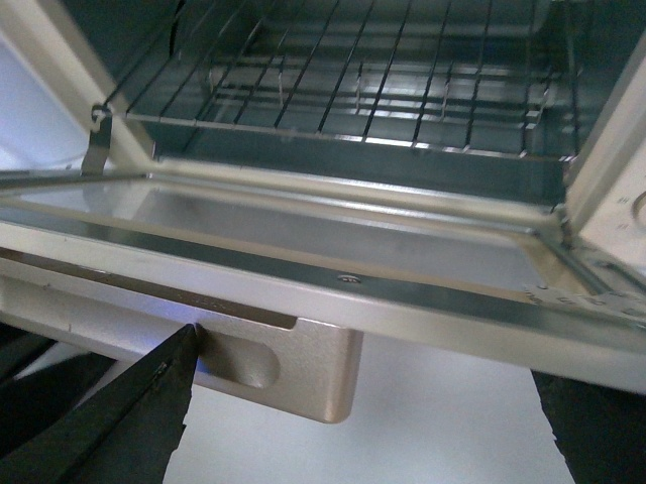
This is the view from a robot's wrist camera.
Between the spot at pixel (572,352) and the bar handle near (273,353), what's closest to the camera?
The spot at pixel (572,352).

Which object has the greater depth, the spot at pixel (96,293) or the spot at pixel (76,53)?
The spot at pixel (76,53).

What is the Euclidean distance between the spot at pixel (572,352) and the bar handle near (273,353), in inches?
2.4 inches.

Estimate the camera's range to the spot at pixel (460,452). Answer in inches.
7.8 inches.

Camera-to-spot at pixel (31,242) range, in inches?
4.0 inches.

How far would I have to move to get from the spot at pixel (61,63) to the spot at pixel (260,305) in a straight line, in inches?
8.6 inches.

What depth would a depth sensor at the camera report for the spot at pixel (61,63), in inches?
8.7 inches.

